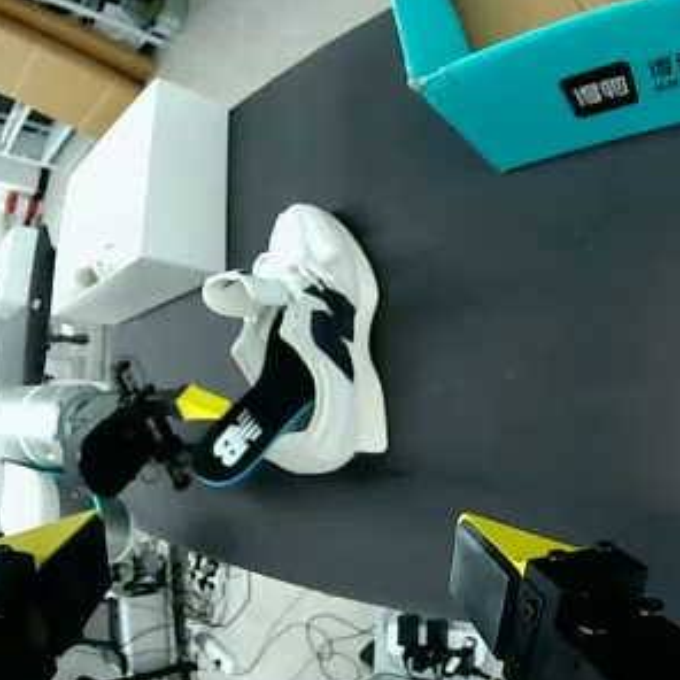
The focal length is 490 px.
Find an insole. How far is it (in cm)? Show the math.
Position in the image: (272, 407)
Opposite edges: (213, 485), (297, 357)
Span in the image = sqrt((297 - 213)^2 + (485 - 357)^2) = 153 px
Actual span: about 13.2 cm
Depth = focal length * actual span / span in the image = 490 * 13.2 / 153 = 42.3 cm
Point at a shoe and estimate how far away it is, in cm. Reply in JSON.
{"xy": [313, 286], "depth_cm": 46.0}
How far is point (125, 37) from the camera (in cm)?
306.4
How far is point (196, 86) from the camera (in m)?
2.528
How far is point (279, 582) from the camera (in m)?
1.576
